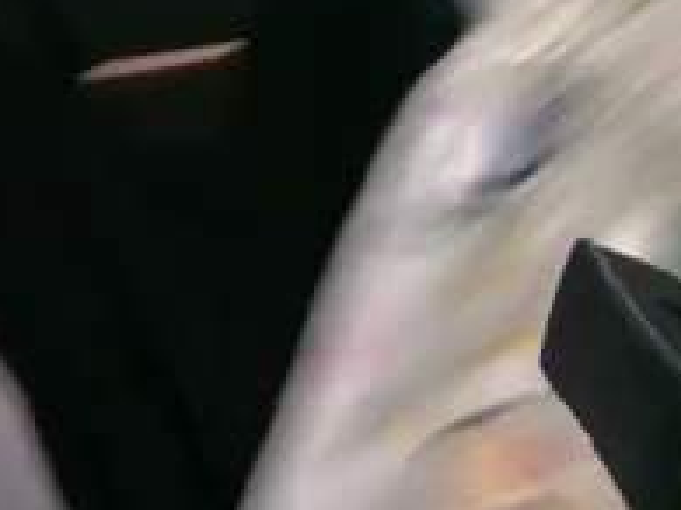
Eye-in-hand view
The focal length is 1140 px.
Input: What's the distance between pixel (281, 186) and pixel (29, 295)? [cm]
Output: around 18.4 cm
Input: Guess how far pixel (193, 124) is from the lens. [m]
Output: around 0.617 m
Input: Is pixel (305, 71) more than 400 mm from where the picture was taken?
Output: yes
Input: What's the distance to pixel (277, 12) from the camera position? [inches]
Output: around 22.4 in
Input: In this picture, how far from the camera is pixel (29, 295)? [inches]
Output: around 27.6 in
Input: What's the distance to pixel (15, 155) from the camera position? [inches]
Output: around 25.4 in
